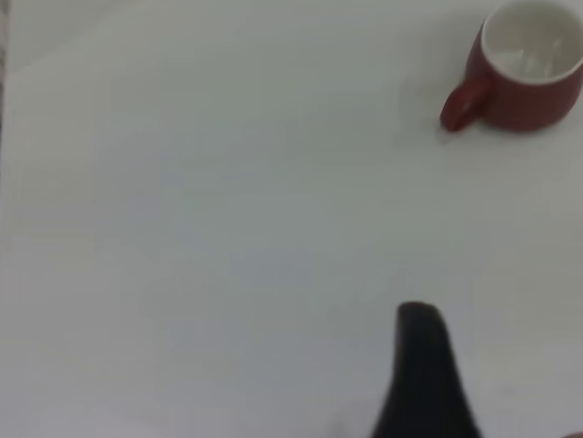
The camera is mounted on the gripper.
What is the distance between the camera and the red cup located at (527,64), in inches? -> The red cup located at (527,64) sits about 22.7 inches away.
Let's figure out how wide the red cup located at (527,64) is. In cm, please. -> Just about 9.2 centimeters.
